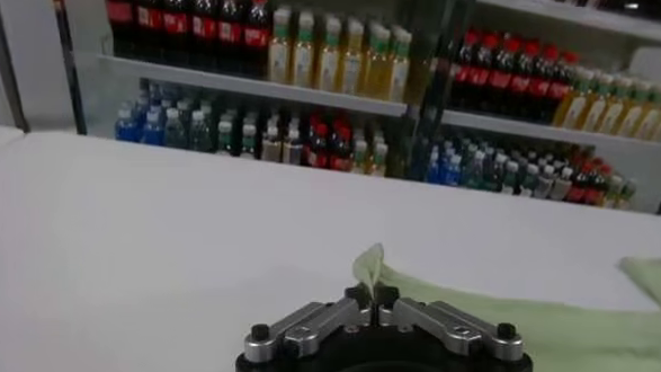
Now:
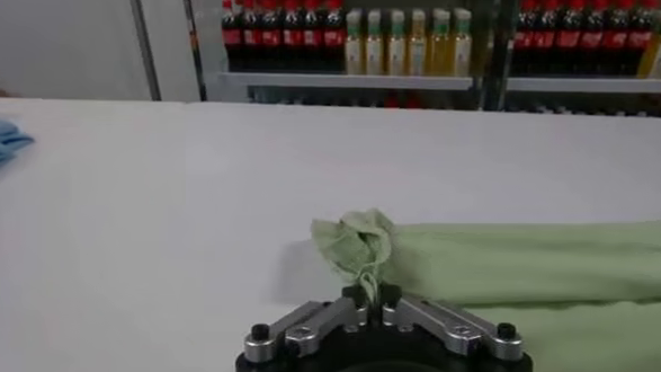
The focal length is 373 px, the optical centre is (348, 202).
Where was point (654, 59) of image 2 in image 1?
[568, 110]
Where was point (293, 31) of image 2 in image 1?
[205, 19]
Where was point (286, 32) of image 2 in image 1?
[196, 19]
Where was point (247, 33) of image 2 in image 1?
[141, 10]
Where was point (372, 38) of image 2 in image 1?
[301, 45]
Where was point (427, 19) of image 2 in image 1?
[364, 33]
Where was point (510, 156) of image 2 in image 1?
[510, 282]
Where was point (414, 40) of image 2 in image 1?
[349, 55]
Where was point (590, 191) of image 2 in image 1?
[624, 362]
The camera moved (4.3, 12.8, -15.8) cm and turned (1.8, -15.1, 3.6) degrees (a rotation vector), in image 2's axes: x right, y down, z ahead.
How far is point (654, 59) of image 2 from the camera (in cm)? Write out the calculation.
In image 1: (568, 110)
Lens distortion: small
Corrected for the turn = (568, 110) rotated by (-1.8, 15.1, -3.6) degrees = (718, 83)
Disparity in x = 718 − 654 = 64 px
Pixels from centre = 718 − 348 = 370 px
Depth = (focal length × move right − pixels from centre × move ahead) / disparity = (373 × 4.3 − 370 × (-15.8)) / 64 = (1603.9 − (-5846)) / 64 = 7449.9 / 64 = 116.4 cm
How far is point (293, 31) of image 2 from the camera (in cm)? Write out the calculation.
In image 1: (205, 19)
Lens distortion: small
Corrected for the turn = (205, 19) rotated by (-1.8, 15.1, -3.6) degrees = (301, 50)
Disparity in y = 50 − 31 = 19 px
Pixels from centre = 50 − 202 = -152 px
Depth = (focal length × move down − pixels from centre × move ahead) / disparity = (373 × 12.8 − (-152) × (-15.8)) / 19 = (4774.4 − 2401.6) / 19 = 2372.8 / 19 = 124.9 cm
